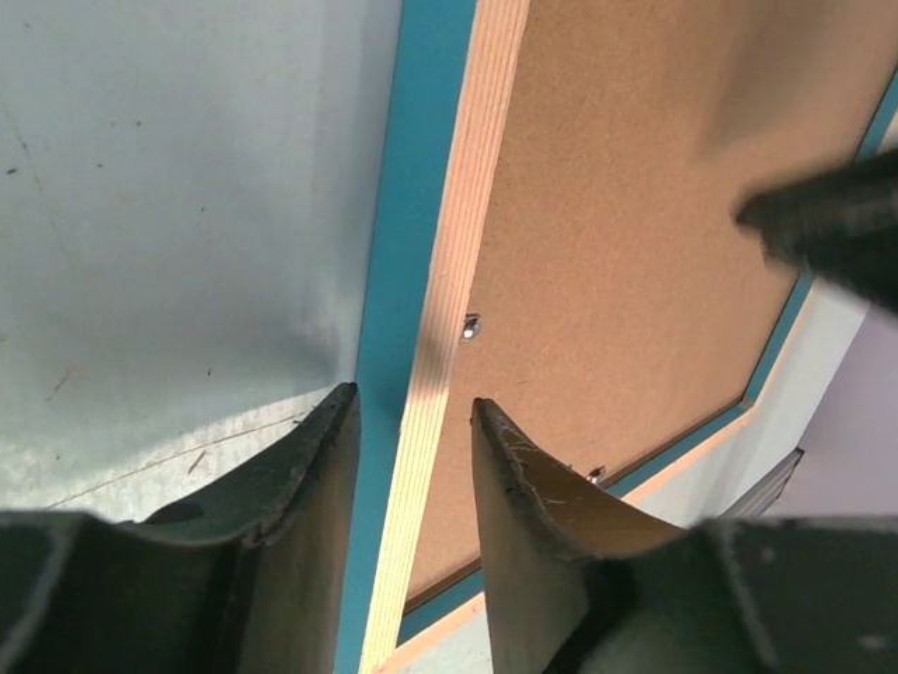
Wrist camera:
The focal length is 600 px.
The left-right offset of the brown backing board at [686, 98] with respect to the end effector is 88 millimeters to the right.
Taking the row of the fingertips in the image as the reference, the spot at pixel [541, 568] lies below it.
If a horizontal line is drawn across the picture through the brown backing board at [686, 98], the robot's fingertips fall below it.
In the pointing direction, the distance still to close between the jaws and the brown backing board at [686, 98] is 102 millimeters.
